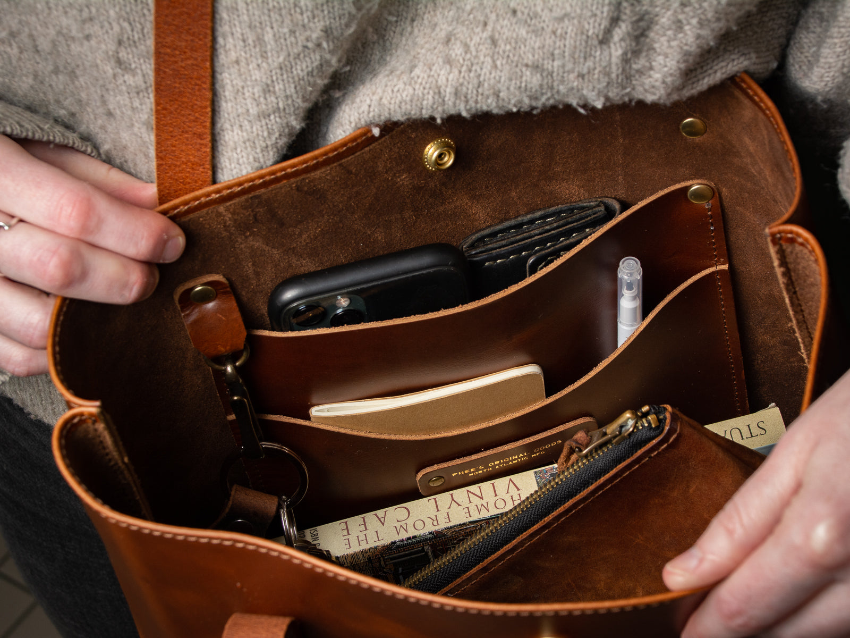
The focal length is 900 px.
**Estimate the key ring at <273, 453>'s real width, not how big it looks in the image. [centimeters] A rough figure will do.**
I'd say 3 centimetres.

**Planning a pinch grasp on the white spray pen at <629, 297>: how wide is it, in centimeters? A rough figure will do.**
Roughly 1 centimetre.

